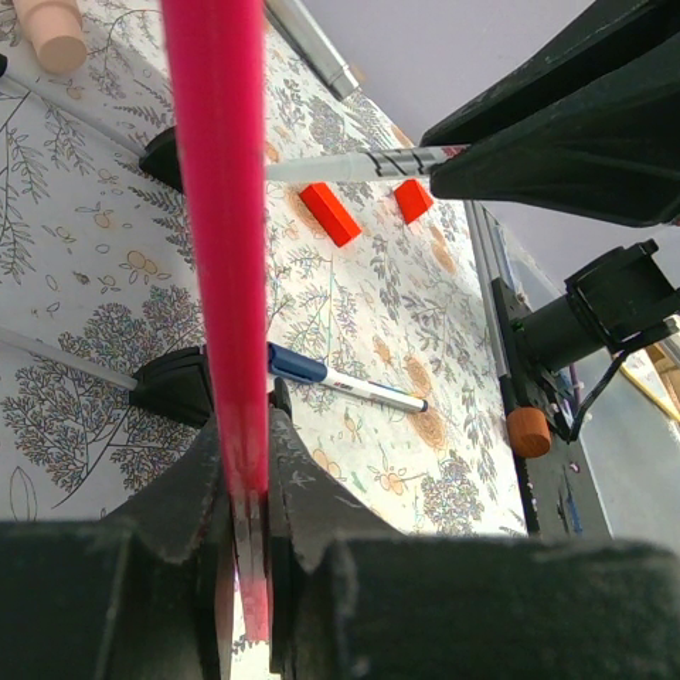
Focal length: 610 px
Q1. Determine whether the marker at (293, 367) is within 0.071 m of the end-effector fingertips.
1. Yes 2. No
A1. 2. No

